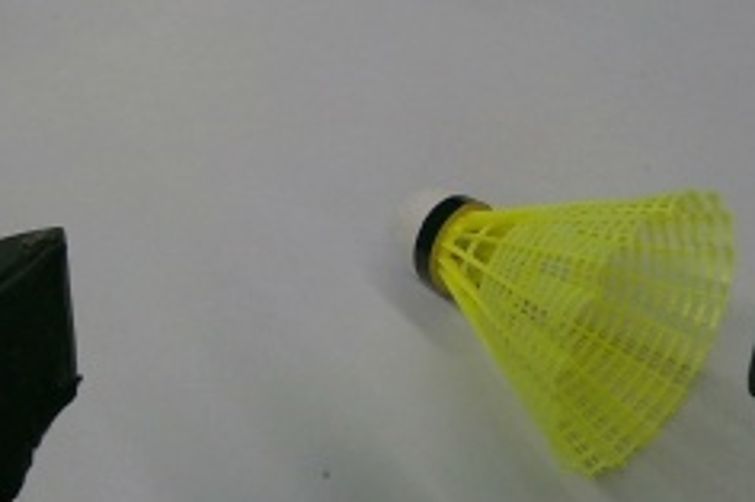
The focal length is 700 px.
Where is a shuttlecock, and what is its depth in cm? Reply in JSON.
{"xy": [577, 295], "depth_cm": 13.0}
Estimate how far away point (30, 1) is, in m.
0.336
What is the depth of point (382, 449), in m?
0.166
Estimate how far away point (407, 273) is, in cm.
19.8
